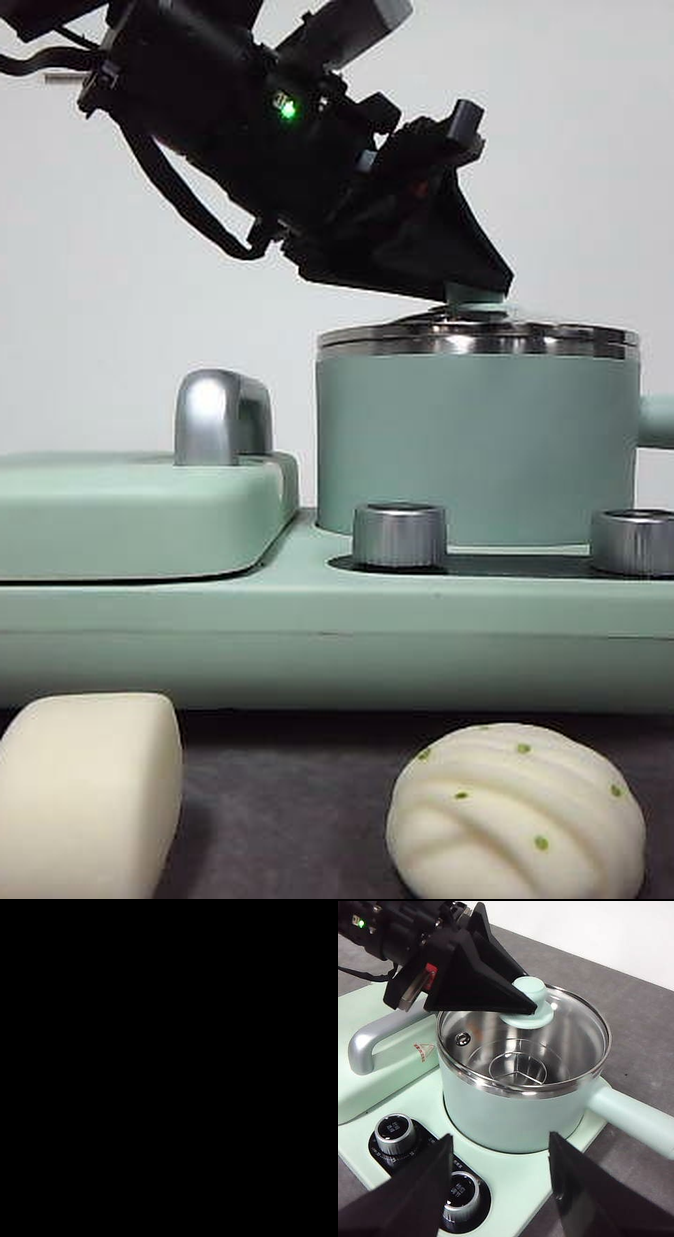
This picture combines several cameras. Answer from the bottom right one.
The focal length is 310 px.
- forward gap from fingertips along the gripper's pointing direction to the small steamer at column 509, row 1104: 113 millimetres
